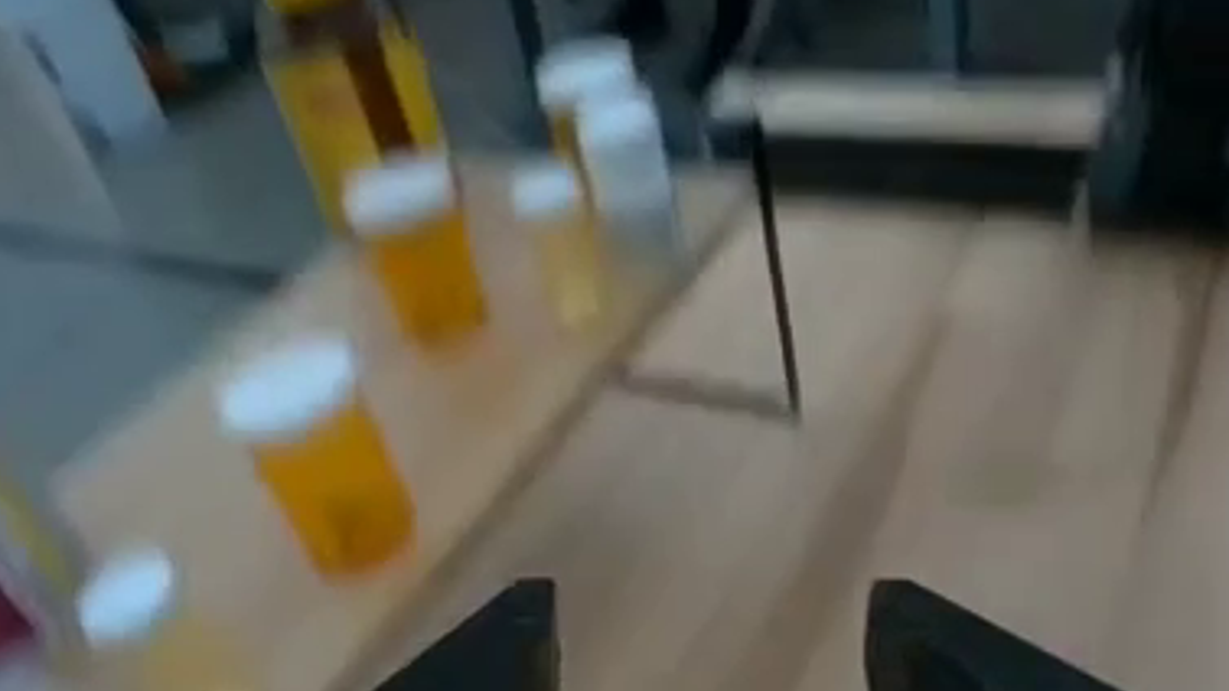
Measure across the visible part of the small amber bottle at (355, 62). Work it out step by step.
True size ≈ 6.8 cm
Endpoints: (278, 94), (411, 40)
Size in the image = √((411 - 278)² + (94 - 40)²) = 144 px
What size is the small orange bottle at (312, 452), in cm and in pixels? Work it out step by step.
True size ≈ 7.7 cm
Endpoints: (275, 354), (358, 570)
Size in the image = √((358 - 275)² + (570 - 354)²) = 231 px
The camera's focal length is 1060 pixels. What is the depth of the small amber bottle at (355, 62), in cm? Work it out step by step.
Distance from the camera = focal length × true size / size in the image = 1060 × 6.8 / 144 = 50.1 cm
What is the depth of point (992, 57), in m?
2.674
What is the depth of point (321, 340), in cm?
48.0
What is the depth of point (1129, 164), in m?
0.654
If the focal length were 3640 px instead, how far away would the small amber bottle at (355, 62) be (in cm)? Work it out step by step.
Distance from the camera = focal length × true size / size in the image = 3640 × 6.8 / 144 = 171.9 cm
